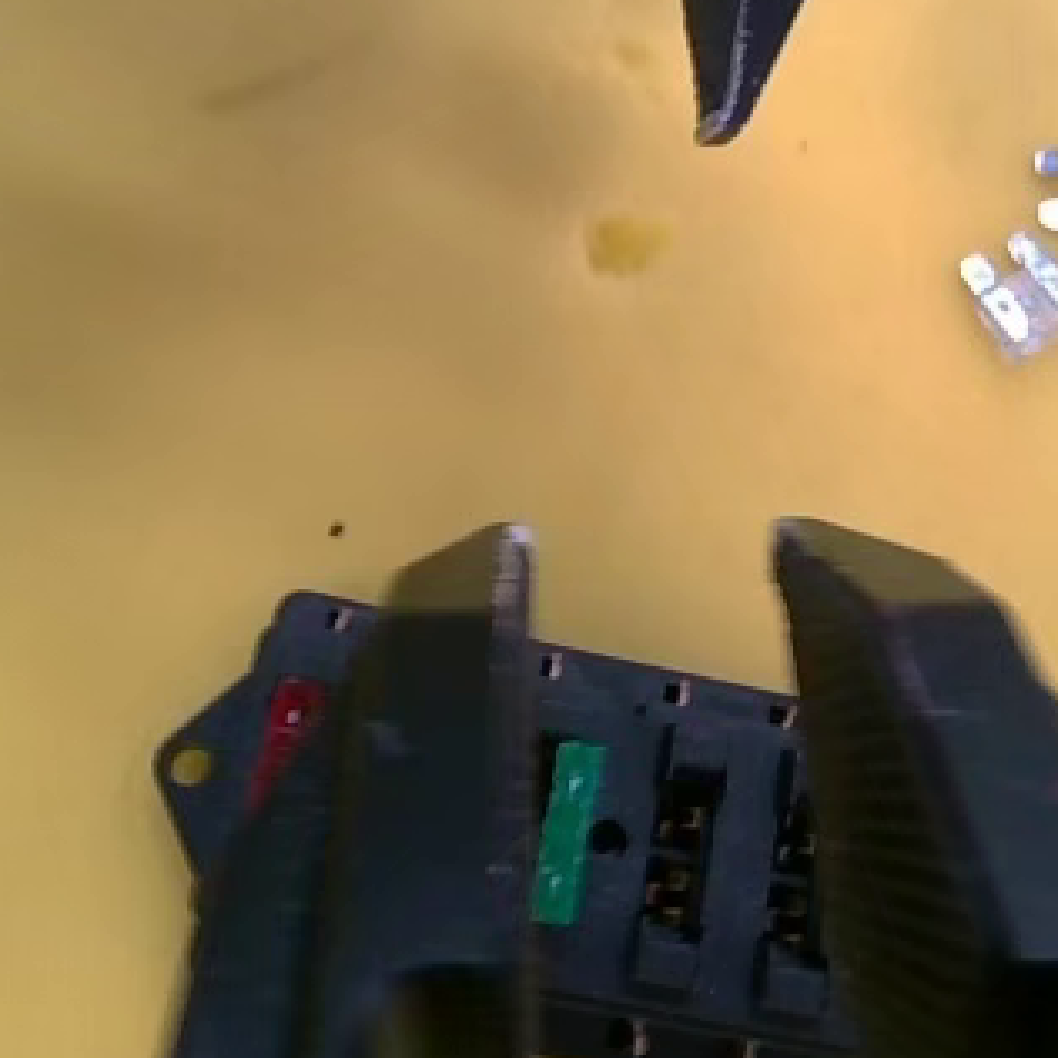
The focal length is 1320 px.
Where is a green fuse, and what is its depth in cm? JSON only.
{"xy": [580, 761], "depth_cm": 15.1}
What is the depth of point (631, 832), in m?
0.152
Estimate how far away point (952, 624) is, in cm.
7.9
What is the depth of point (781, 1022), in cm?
15.0
